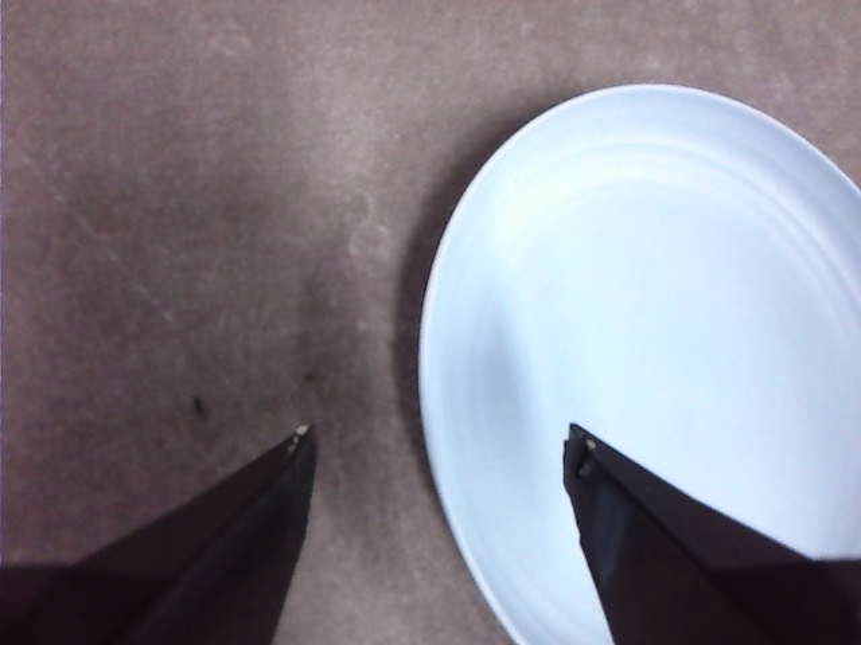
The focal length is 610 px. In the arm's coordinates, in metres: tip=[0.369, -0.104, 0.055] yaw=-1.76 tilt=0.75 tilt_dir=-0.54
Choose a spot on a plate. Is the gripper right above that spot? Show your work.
Plate: at (645, 323)
Going straight down, the gripper lands at: (387, 470)
Error right in the image ≈ 0.091 m
Error up in the image ≈ 0.053 m
Image right, in the arm's axes = (cos(yaw), sin(yaw)) = (cos(-1.76), sin(-1.76)) = (-0.188, -0.982)
Image up, in the arm's axes = (-sin(yaw), cos(yaw)) = (0.982, -0.188)
Move = error right × image right + error up × image up = 0.091 × (-0.188, -0.982) + 0.053 × (0.982, -0.188) = (0.035, -0.099) m
Goal = tip + move = (0.369, -0.104) + (0.035, -0.099) = (0.404, -0.203) m
Length of the move = √(0.035² + (-0.099)²) = 0.105 m
Lined up (within 0.02 m)? 0.105 ≥ 0.02, so no
